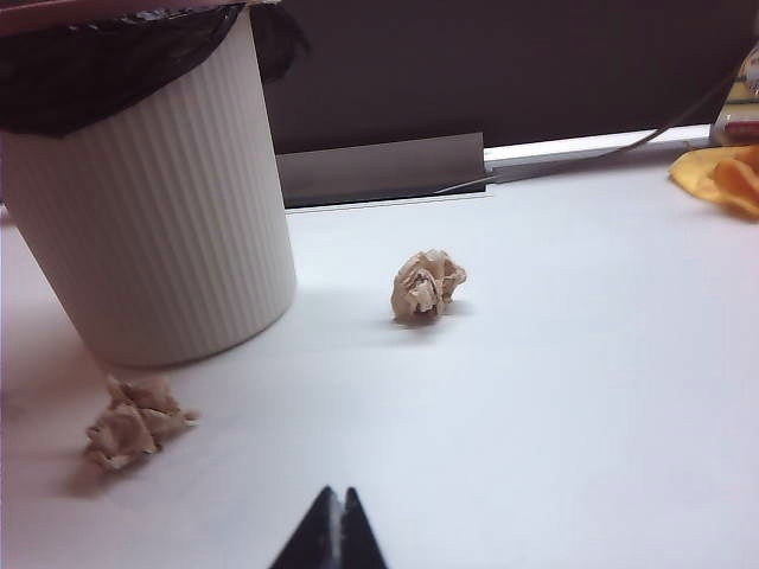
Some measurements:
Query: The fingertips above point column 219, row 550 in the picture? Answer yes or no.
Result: yes
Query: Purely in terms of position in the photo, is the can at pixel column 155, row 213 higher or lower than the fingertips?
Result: higher
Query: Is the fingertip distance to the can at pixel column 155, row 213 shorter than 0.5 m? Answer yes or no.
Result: yes
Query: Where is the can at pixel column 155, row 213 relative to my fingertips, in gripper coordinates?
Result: left by 0.153 m, down by 0.070 m and forward by 0.271 m
